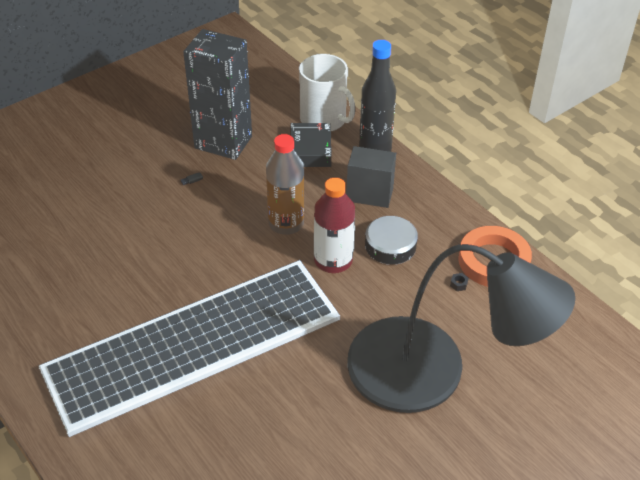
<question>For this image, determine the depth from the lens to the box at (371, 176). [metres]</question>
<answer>about 1.61 metres</answer>
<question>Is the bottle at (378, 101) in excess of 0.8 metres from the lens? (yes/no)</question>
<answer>yes</answer>
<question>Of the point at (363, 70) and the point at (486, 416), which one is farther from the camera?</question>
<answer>the point at (363, 70)</answer>
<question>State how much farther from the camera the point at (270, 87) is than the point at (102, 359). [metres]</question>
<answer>about 0.47 metres</answer>
